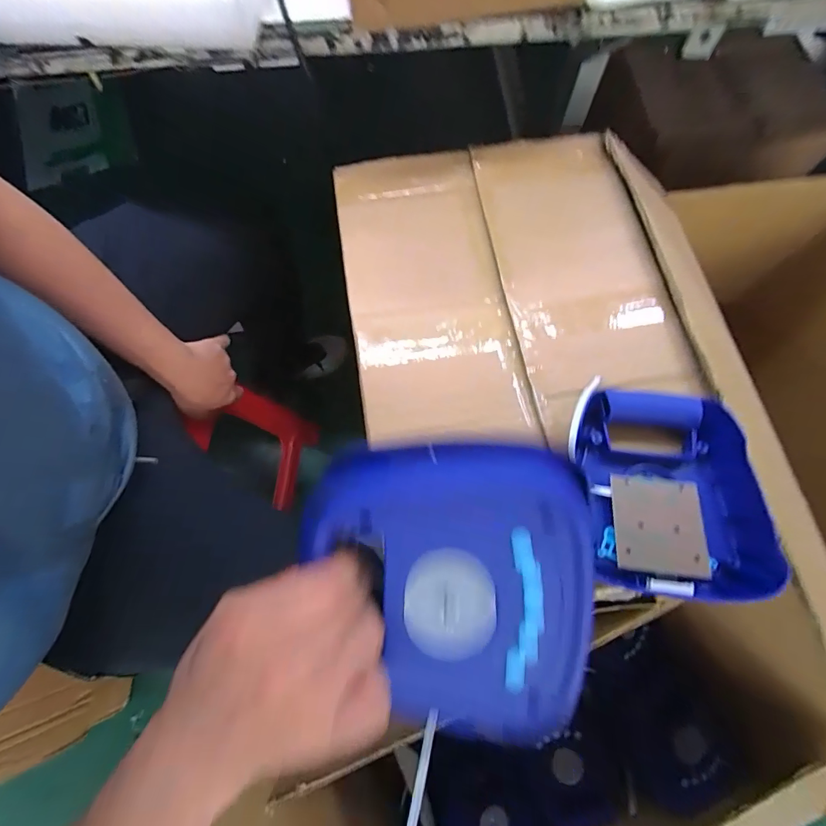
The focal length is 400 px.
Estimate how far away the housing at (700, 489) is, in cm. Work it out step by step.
Edge pixels: (679, 395), (679, 599)
Physical span ≈ 18.4 cm
Span in pixels = 599 - 395 = 204 px
Distance = focal length · physical span / span in pixels = 400 · 18.4 / 204 = 36.1 cm
